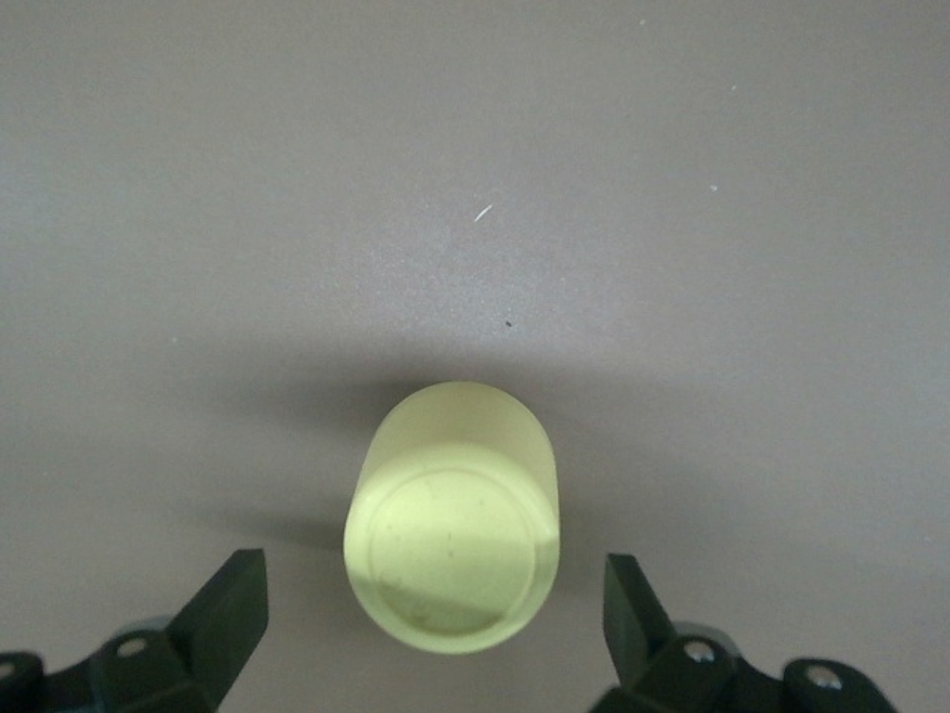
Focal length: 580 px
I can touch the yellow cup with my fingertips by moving 0.2 inches right, 0.7 inches up and 0.6 inches back.
